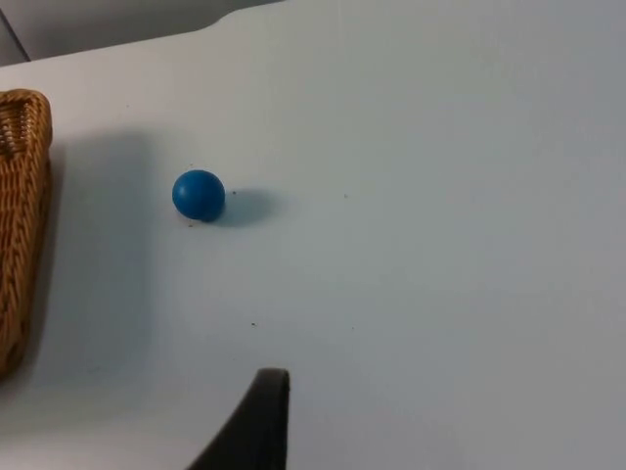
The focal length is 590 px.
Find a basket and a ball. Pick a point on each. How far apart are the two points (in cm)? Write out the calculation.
Basket: at (24, 110), depth ≈ 56.3 cm
Ball: at (199, 195), depth ≈ 48.0 cm
Offset across the image ≈ 19.8 cm
Depth offset = 56.3 − 48.0 = 8.3 cm
Total distance = √(offset across the image² + depth offset²) = √(19.8² + 8.3²) = 21.5 cm
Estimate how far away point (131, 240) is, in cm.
51.0
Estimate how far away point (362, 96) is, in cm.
58.7
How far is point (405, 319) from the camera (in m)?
0.428
